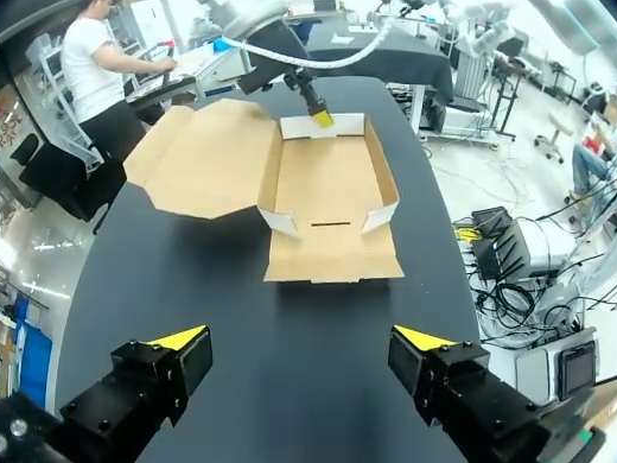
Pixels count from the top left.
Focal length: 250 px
**Question:** From the camera, how far is the spot at pixel x=338, y=412?
**Answer:** roughly 213 millimeters

**Question:** Compute the norm of the vector from the spot at pixel x=323, y=347 to the spot at pixel x=265, y=57.
**Answer:** roughly 378 millimeters

**Question:** please estimate depth for the spot at pixel x=471, y=194
**Answer:** roughly 1288 millimeters

**Question:** is the camera less than 100 millimeters away from the spot at pixel x=163, y=266
(yes/no)
**Answer:** no

**Question:** Note to self: check how much farther the spot at pixel x=496, y=163 is from the camera than the spot at pixel x=323, y=347.
**Answer:** roughly 1172 millimeters

**Question:** How far do you reckon the spot at pixel x=338, y=412 is from the spot at pixel x=163, y=266?
**Answer:** roughly 330 millimeters

**Question:** Judge whether the spot at pixel x=265, y=57 lies more than 500 millimeters away from the camera. (yes/no)
**Answer:** no

